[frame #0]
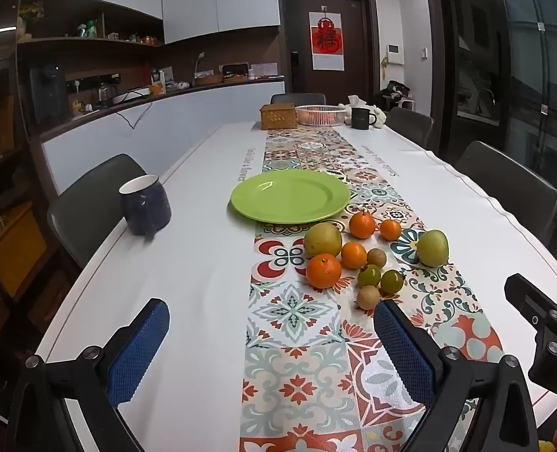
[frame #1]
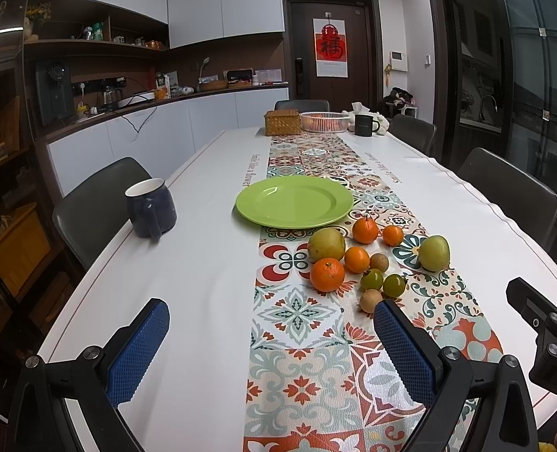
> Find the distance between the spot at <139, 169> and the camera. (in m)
0.620
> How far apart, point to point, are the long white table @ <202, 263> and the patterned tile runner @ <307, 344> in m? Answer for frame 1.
0.193
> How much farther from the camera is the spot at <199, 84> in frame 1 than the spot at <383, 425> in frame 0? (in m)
1.872
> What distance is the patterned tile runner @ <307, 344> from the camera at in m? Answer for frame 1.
0.230
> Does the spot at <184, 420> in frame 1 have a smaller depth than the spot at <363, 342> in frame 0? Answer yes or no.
Yes
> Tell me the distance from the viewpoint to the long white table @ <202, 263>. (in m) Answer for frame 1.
0.346
